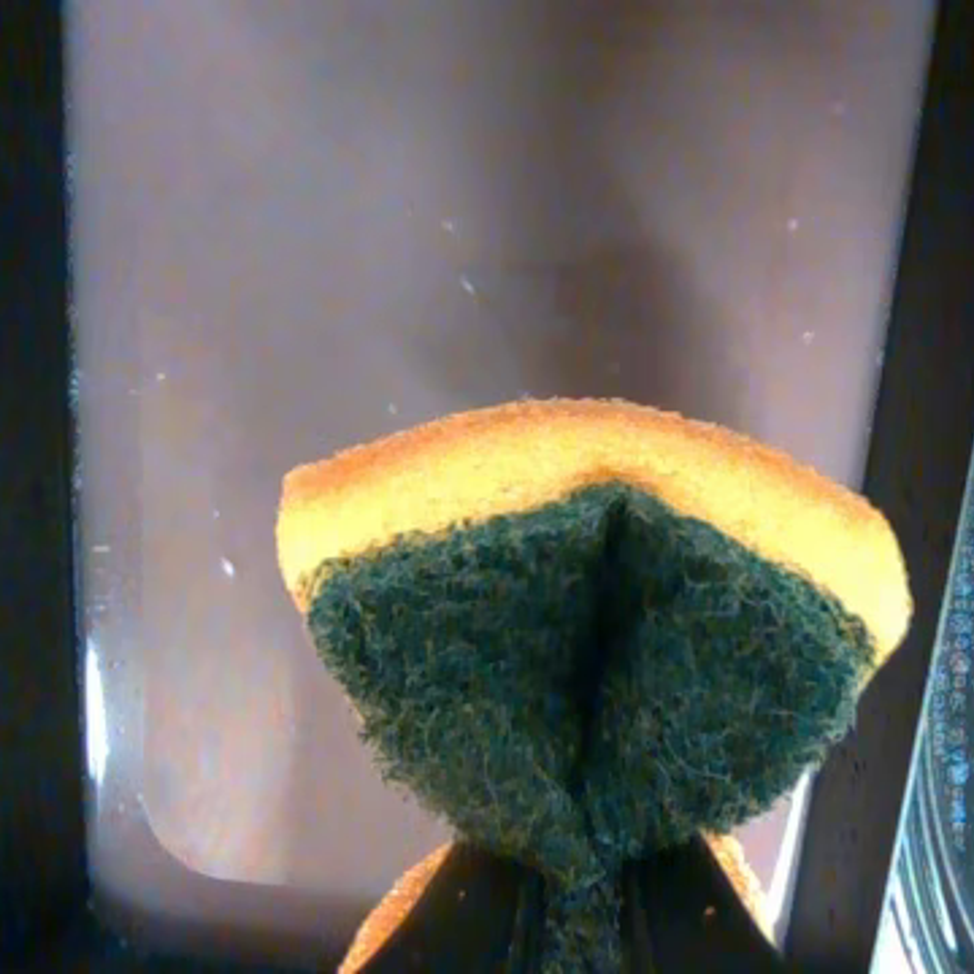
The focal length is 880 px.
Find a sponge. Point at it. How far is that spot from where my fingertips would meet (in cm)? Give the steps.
Where the fingertips would meet: at (575, 799), depth ≈ 9.5 cm
Sponge: at (596, 591), depth ≈ 7.7 cm
Forward = object depth − fingertip depth = 7.7 − 9.5 = -1.8 cm
Right of the fingertips ≈ 0.2 cm
Down from the fingertips ≈ -2.5 cm
Distance = √(forward² + right² + down²) = √((-1.8)² + 0.2² + (-2.5)²) = 3.1 cm
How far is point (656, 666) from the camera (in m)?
0.07
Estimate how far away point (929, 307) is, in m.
0.17
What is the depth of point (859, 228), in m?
0.18
